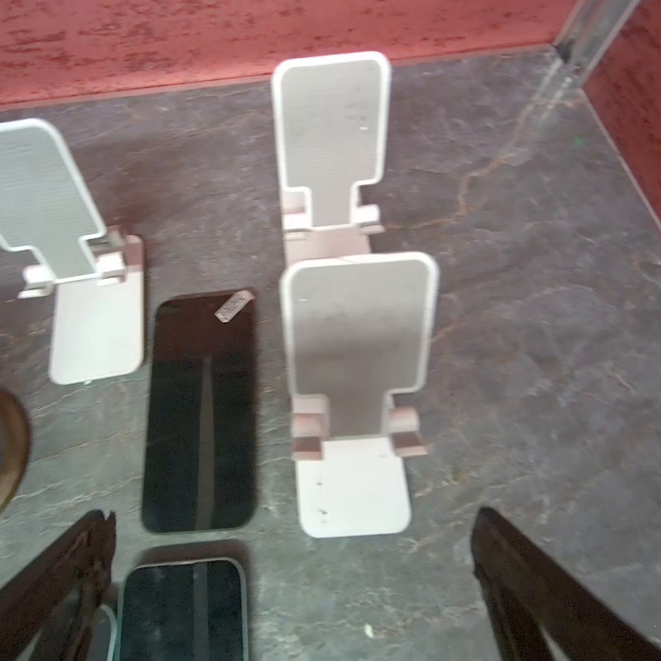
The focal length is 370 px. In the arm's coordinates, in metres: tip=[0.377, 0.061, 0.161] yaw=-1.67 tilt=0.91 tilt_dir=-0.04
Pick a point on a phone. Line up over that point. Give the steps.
Phone: at (200, 453)
Spot straight below the gripper: (299, 519)
Gap right in the image ≈ -0.064 m
Gap up in the image ≈ 0.037 m
Image right, in the arm's axes = (cos(yaw), sin(yaw)) = (cos(-1.67), sin(-1.67)) = (-0.099, -0.995)
Image up, in the arm's axes = (-sin(yaw), cos(yaw)) = (0.995, -0.099)
Move = gap right * image right + gap up * image up = -0.064 * (-0.099, -0.995) + 0.037 * (0.995, -0.099) = (0.043, 0.060) m
Goal = tip + move = (0.377, 0.061) + (0.043, 0.060) = (0.420, 0.121) m
Length of the move = sqrt(0.043^2 + 0.060^2) = 0.074 m
Lined up before the move (within 0.02 m)? 0.074 >= 0.02, so no
